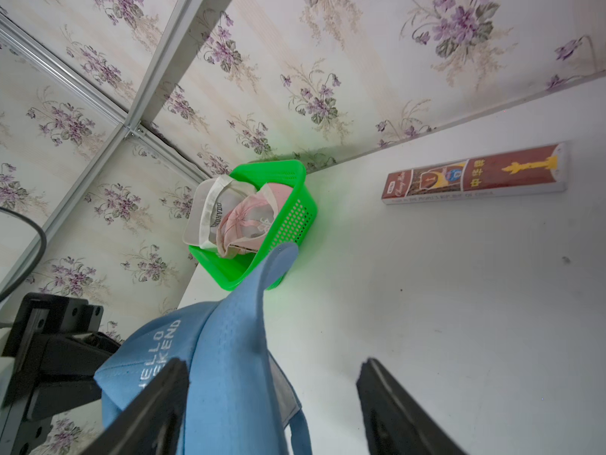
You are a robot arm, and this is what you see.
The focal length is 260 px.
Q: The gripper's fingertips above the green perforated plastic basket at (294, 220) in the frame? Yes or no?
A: no
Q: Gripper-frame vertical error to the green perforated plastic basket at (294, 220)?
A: down: 4.6 inches
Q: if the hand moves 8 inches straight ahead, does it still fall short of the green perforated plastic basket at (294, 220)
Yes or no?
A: yes
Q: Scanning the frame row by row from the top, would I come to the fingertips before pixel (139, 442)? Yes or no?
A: yes
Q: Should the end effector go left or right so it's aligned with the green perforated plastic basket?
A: right
